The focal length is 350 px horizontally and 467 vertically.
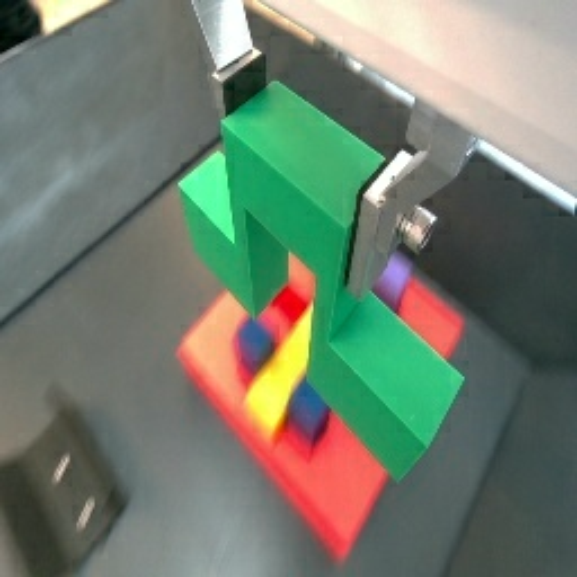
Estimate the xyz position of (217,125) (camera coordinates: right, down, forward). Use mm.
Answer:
(-113, -215, 616)

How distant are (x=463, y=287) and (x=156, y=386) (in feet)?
1.31

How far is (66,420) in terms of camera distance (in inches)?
16.05

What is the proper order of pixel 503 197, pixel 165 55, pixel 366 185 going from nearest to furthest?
pixel 366 185
pixel 503 197
pixel 165 55

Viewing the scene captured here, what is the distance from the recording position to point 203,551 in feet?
1.17

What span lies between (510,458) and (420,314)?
14.9 centimetres

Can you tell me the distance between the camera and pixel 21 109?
469mm

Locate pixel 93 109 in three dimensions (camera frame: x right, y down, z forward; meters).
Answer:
(-0.279, -0.199, 0.516)

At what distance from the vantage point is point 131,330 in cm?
46.3

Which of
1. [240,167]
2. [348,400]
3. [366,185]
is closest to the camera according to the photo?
[366,185]

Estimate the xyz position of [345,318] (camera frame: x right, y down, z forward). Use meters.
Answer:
(0.029, 0.011, 0.162)

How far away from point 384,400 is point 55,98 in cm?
55.2

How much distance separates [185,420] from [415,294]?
0.30 m

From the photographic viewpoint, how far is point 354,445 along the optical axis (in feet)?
1.14

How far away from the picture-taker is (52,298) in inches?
19.03

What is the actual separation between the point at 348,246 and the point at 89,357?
1.406ft

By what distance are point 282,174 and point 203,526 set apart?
335mm

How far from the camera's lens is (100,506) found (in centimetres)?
36.5

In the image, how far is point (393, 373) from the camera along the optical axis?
0.496ft

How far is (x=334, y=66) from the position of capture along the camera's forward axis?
42.9cm

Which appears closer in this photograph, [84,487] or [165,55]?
[84,487]

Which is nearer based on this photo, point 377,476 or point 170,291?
point 377,476
